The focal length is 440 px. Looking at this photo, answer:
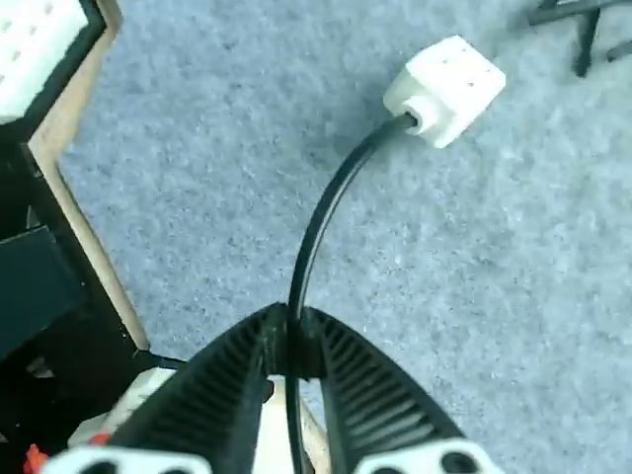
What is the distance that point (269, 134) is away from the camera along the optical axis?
18.5 centimetres

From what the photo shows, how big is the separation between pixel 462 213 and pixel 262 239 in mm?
90

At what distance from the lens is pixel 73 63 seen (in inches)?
6.72

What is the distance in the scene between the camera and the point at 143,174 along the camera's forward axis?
0.18 meters

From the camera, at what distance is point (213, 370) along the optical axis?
9.6cm

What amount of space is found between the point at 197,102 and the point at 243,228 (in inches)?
2.15

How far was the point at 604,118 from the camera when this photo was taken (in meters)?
0.19

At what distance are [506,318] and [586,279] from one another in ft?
0.14

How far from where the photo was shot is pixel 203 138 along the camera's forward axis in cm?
18.3

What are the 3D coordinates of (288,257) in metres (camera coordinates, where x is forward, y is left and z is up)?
(0.198, 0.017, -0.009)

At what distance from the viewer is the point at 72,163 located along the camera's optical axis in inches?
7.14

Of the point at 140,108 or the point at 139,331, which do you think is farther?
the point at 139,331

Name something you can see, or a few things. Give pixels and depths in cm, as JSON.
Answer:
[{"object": "wood-edged board", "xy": [71, 215], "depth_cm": 18.6}, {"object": "loose white plug", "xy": [446, 78], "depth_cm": 14.8}, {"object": "grey carpet", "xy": [553, 297], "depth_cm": 21.4}]

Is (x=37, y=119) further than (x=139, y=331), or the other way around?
(x=139, y=331)

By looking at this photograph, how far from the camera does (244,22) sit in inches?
6.83

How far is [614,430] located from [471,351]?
0.10 metres

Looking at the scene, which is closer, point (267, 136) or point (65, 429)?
point (267, 136)

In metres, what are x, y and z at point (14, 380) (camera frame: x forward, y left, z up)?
(0.197, 0.139, -0.064)
